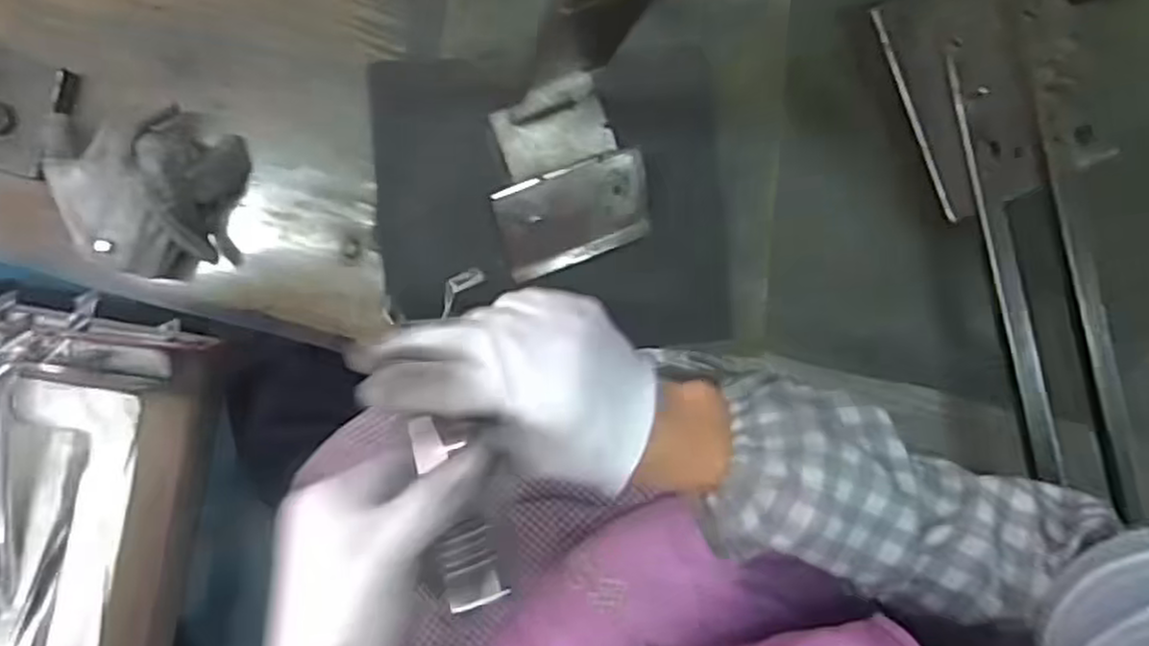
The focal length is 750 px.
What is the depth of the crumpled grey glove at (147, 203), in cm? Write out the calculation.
Edges: (42, 176), (251, 176)
Actual size: about 11.1 cm
Size in the image = 251 - 42 = 209 px
Distance from the camera = focal length * actual size / size in the image = 750 * 11.1 / 209 = 39.8 cm
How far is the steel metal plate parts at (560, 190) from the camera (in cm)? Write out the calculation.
Edges: (535, 85), (596, 257)
Actual size: about 10.3 cm
Size in the image = sqrt((596 - 535)^2 + (257 - 85)^2) = 182 px
Distance from the camera = focal length * actual size / size in the image = 750 * 10.3 / 182 = 42.4 cm
